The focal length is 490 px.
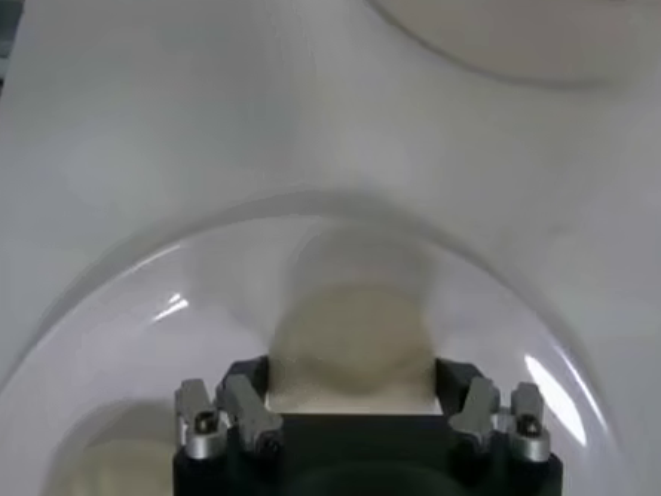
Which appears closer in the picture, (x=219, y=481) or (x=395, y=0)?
(x=219, y=481)

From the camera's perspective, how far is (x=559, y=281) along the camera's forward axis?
28.0 cm

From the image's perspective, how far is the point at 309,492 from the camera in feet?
0.422

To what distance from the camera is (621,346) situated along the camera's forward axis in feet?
0.902

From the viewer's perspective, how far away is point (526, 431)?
0.505 feet

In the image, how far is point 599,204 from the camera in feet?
0.956

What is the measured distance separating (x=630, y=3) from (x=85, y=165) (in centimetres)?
35.9

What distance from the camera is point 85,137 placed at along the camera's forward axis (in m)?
0.272

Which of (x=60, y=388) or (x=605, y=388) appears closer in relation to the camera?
(x=60, y=388)

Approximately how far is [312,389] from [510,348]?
0.105 meters

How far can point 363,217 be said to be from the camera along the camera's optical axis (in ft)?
0.903

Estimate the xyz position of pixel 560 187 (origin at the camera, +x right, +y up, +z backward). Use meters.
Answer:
(0.138, 0.036, -0.291)

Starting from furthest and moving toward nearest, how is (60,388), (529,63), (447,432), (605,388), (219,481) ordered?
(529,63), (605,388), (60,388), (447,432), (219,481)

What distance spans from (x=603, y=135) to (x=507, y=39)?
85mm

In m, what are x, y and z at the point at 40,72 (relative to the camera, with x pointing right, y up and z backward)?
(-0.167, 0.101, -0.278)

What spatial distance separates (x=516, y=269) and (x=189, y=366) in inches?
7.36

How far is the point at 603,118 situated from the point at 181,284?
0.890 feet

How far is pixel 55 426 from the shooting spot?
8.88 inches

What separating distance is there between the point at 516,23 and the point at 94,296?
297 mm

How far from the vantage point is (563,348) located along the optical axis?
272 millimetres

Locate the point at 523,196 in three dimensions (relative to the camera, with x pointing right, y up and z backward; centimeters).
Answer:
(11.4, 3.0, -28.8)

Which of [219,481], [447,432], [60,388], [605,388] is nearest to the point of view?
[219,481]

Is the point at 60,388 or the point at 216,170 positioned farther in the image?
the point at 216,170
